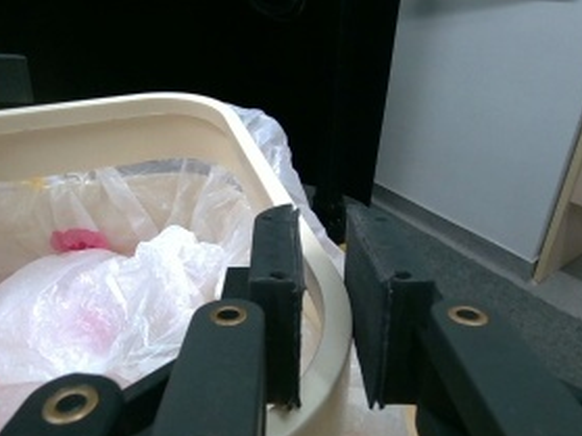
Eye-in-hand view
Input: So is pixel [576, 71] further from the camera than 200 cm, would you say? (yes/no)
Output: No.
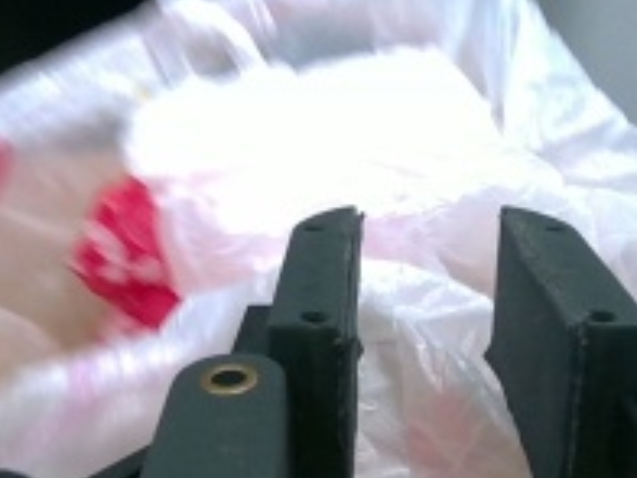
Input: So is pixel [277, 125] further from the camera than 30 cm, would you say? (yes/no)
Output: No.
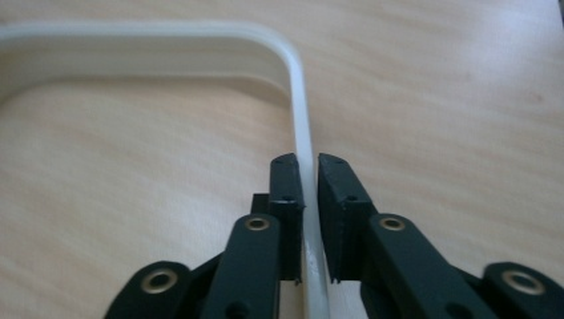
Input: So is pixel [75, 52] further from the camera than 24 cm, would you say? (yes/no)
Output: No.
